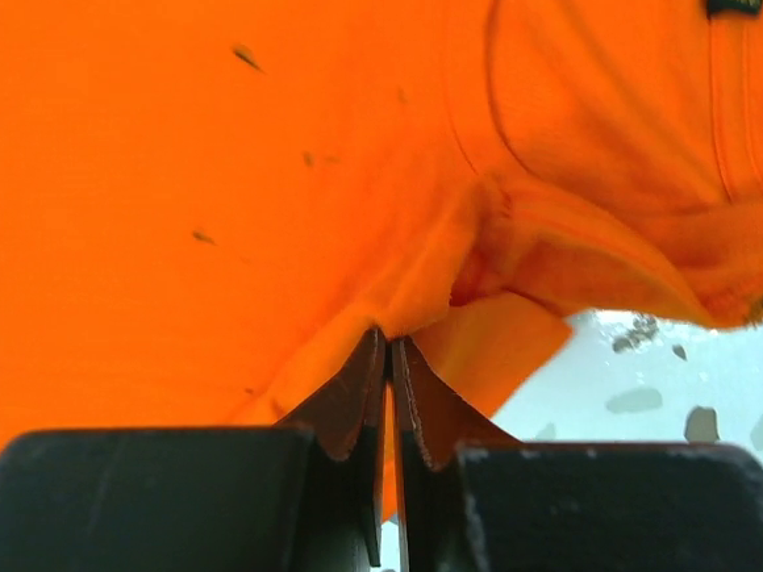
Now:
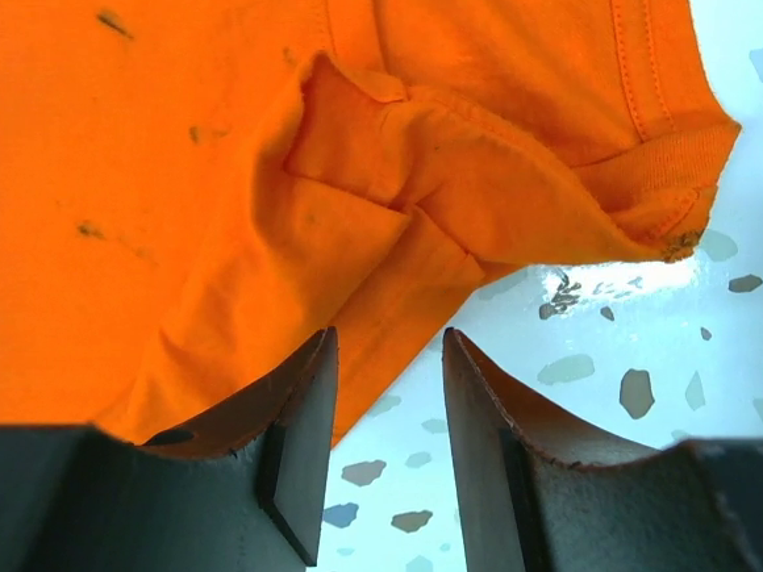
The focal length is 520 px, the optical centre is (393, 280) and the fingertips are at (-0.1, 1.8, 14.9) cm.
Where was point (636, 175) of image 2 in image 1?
[721, 236]
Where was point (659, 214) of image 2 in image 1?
[743, 276]
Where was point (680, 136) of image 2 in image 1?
out of view
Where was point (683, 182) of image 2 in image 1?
out of view
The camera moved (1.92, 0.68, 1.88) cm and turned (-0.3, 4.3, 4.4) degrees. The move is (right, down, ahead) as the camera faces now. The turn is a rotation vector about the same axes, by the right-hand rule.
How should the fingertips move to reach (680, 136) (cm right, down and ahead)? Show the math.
In image 1: out of view, so can't triangulate
Estimated depth ~ 15.8 cm
Right of the camera ~ 8.9 cm
Down from the camera ~ -4.4 cm
From the fingertips = (right, down, depth) - fingertips = (8.9, -4.4, 15.8) - (-0.1, 1.8, 14.9) = (9.0, -6.2, 0.9) cm
Between the fingers? no
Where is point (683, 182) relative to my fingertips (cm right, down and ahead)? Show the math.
In image 1: out of view, so can't triangulate
Estimated depth ~ 15.1 cm
Right of the camera = (x - centre x) * depth / focal length = (683 - 393) * 15.1 / 520 = 8.4 cm
Down from the camera = (y - centre y) * depth / focal length = (182 - 280) * 15.1 / 520 = -2.8 cm
From the fingertips = (right, down, depth) - fingertips = (8.4, -2.8, 15.1) - (-0.1, 1.8, 14.9) = (8.5, -4.6, 0.2) cm
Between the fingers? no
